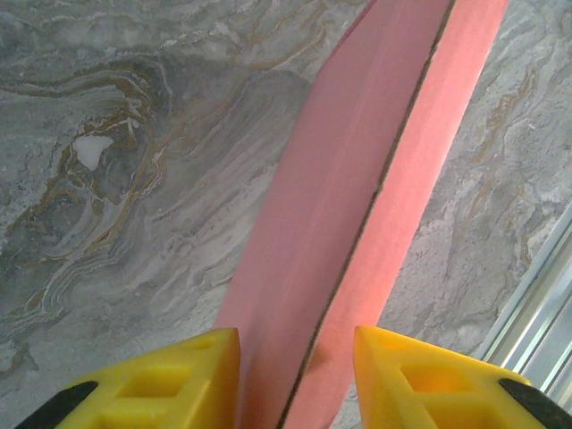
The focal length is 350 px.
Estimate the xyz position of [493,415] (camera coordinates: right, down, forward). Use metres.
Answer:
(0.033, 0.032, 0.055)

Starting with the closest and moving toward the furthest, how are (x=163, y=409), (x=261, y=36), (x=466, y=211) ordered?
(x=163, y=409) → (x=261, y=36) → (x=466, y=211)

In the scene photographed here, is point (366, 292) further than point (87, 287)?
No

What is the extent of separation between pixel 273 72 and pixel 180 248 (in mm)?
122

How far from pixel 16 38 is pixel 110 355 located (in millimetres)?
189

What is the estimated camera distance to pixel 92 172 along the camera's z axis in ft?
0.67

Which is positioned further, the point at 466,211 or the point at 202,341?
the point at 466,211

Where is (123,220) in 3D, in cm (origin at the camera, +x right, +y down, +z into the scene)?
(-9.9, 0.3, 20.8)

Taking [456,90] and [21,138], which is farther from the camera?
[21,138]

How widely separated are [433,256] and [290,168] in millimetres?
126

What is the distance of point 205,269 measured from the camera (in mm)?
218

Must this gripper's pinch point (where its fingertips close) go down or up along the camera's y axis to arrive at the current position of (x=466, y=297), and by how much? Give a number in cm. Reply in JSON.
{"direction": "down", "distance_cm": 2.3}

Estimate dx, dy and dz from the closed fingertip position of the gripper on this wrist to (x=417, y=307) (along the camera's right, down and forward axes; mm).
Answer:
(87, 29, 150)

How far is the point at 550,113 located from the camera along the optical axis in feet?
0.81

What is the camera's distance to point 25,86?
0.19 m

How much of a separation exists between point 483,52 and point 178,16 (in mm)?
181

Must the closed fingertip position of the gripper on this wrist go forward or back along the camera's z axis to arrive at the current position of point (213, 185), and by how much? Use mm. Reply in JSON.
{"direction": "forward", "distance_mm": 122}

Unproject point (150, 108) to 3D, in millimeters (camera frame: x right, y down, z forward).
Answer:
(-82, -63, 205)

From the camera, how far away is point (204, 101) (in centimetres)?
21.0

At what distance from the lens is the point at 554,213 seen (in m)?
0.25

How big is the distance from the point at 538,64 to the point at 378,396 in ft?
0.89

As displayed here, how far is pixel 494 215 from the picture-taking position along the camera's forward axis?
9.68 inches

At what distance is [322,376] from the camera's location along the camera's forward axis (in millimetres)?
86

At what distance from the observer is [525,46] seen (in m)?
0.24

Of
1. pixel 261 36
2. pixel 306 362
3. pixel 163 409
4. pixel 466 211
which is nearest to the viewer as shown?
pixel 163 409

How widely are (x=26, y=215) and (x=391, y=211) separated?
0.21 m

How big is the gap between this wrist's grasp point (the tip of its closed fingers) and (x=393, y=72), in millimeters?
78
